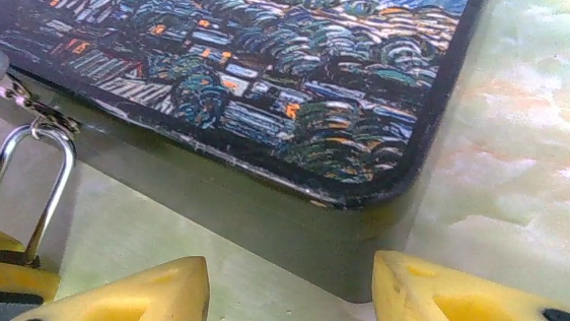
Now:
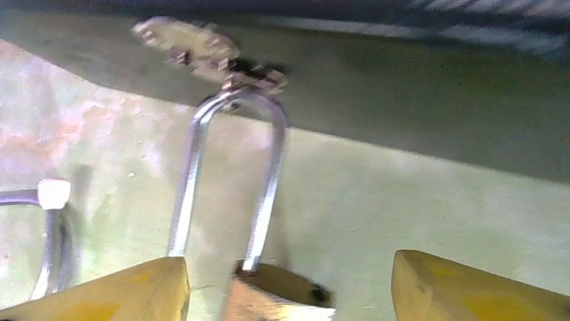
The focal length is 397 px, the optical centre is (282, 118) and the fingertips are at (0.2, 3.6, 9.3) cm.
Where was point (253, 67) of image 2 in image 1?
[61, 114]
